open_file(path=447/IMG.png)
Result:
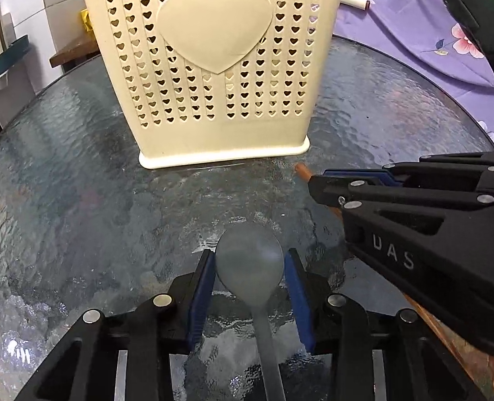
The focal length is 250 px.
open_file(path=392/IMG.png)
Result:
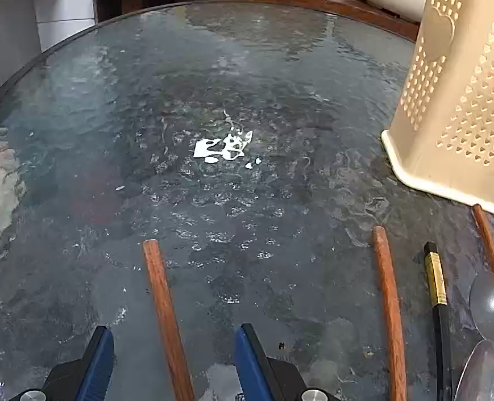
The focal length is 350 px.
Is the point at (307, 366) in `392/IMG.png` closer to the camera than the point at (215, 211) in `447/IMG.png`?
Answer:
yes
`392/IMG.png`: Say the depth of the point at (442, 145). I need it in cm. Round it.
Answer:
20 cm
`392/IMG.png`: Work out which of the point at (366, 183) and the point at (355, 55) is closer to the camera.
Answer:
the point at (366, 183)
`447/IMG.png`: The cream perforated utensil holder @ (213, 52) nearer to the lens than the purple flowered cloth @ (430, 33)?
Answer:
yes
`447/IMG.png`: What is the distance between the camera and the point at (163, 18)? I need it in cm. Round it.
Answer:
9 cm
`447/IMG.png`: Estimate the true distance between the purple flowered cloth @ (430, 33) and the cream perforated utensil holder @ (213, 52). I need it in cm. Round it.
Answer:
85 cm
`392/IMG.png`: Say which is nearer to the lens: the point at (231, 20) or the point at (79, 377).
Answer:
the point at (79, 377)
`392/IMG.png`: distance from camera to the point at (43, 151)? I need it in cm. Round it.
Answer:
19 cm
